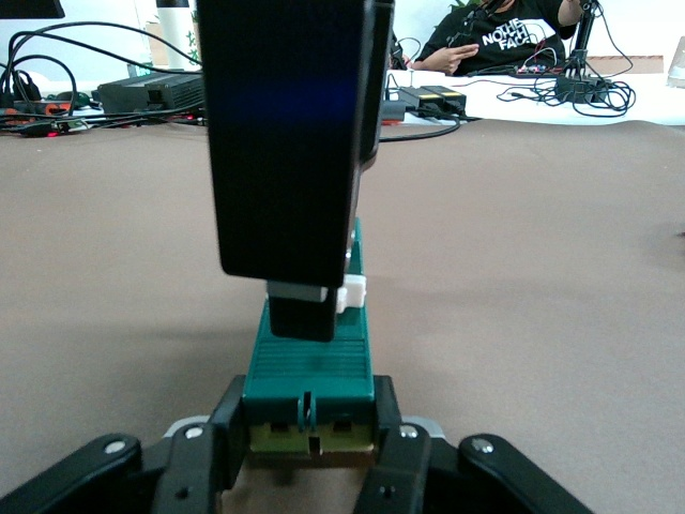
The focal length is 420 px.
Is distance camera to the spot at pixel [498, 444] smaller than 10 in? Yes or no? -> Yes
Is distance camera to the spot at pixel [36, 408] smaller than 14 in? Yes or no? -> Yes
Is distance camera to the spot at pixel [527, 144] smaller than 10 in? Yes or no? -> No
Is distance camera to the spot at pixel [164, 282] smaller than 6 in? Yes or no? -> No
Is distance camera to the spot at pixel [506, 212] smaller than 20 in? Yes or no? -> Yes
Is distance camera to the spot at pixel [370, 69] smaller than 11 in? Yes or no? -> Yes
